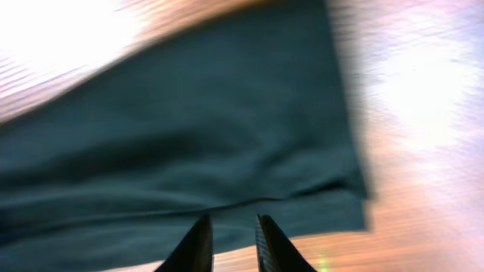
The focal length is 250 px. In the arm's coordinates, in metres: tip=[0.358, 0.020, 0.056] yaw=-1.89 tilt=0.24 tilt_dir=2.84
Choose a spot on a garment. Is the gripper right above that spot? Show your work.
Garment: pixel (202, 131)
Where the gripper would land: (240, 127)
Offset right in the image ~ -0.022 m
Offset up in the image ~ -0.002 m
Image right, in the arm's axes = (cos(yaw), sin(yaw)) = (cos(-1.89), sin(-1.89)) = (-0.314, -0.949)
Image up, in the arm's axes = (-sin(yaw), cos(yaw)) = (0.949, -0.314)
Move = offset right * image right + offset up * image up = -0.022 * (-0.314, -0.949) + (-0.002) * (0.949, -0.314) = (0.005, 0.022) m
New position = tip + move = (0.358, 0.020) + (0.005, 0.022) = (0.363, 0.042) m
Length of the move = sqrt(0.005**2 + 0.022**2) = 0.023 m
Lined up (within 0.02 m)? 0.023 >= 0.02, so no
